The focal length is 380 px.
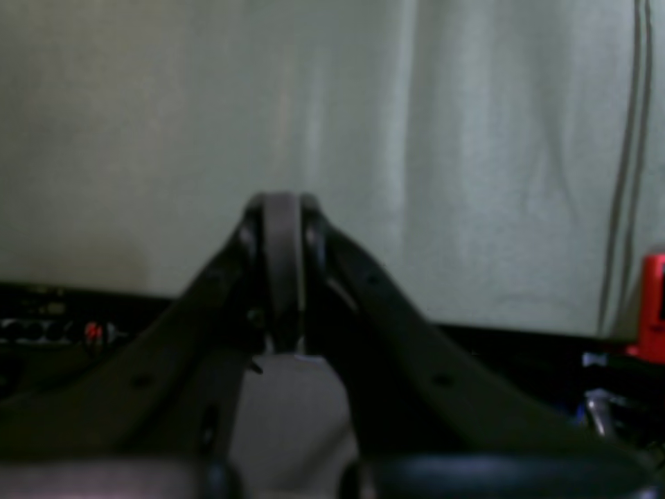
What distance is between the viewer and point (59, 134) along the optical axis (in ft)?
0.536

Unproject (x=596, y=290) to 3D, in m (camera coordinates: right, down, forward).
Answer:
(0.135, 0.021, 0.209)

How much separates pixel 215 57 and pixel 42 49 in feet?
0.262

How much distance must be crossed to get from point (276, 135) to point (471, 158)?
9.9 cm

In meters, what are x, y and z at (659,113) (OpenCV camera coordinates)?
(0.166, -0.070, 0.208)

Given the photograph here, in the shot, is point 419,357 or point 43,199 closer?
point 419,357

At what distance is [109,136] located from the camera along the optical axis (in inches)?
6.60

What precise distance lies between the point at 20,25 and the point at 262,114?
119 mm

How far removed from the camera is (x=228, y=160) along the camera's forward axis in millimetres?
177

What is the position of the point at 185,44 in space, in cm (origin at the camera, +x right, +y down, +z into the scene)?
(-7.0, -9.8, 17.5)

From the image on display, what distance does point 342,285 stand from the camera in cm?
8.4

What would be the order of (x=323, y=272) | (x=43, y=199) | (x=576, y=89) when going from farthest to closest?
(x=576, y=89)
(x=43, y=199)
(x=323, y=272)

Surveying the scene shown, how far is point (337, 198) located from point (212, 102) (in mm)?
75

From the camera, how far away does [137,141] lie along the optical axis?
0.557 feet

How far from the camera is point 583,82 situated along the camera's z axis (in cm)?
20.7

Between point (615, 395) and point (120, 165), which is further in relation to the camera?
point (615, 395)

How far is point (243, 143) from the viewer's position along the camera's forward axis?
0.586 ft

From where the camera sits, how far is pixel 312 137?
0.604ft

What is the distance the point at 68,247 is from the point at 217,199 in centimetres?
7.1

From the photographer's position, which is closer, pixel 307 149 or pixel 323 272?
pixel 323 272

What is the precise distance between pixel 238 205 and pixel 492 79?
0.143 m

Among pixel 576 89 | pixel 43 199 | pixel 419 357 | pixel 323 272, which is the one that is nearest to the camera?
pixel 419 357

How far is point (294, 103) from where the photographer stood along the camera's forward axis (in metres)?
0.183
